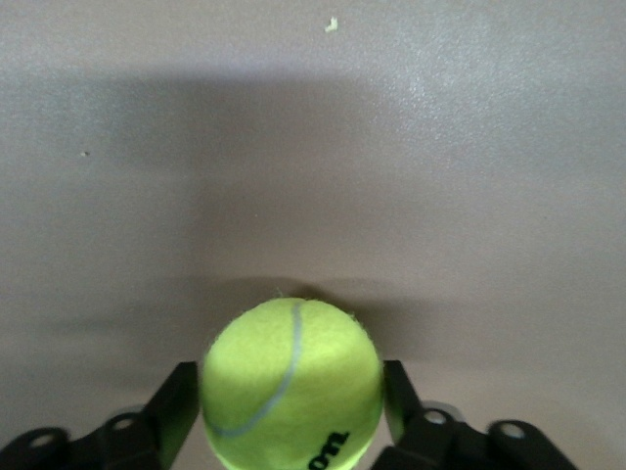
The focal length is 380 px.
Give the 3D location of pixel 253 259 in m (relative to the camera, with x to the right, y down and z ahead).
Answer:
(-0.026, 0.010, 0.161)

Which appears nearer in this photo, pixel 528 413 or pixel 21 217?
pixel 21 217

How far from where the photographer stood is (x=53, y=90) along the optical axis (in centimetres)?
14.1

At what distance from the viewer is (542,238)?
0.155 m

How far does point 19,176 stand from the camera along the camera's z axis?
0.152 metres

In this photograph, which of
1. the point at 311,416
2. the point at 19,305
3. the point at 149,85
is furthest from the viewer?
the point at 19,305

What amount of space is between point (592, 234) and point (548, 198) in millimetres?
26

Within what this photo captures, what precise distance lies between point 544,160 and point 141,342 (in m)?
0.190

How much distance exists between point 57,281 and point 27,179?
0.046 m

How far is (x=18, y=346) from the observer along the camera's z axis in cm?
17.9

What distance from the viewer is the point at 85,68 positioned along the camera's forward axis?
138 millimetres

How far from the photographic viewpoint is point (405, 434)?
0.329ft

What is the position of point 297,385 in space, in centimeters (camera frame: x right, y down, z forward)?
(-0.6, 4.7, 12.0)

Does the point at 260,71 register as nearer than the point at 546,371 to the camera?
Yes

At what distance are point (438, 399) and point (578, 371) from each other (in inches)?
2.58

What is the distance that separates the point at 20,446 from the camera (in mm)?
97

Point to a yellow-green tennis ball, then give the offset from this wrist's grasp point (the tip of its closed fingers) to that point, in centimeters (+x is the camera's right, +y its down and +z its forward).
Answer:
(291, 387), offset (0.3, -1.2, -4.4)

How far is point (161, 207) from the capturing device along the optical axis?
0.155 metres
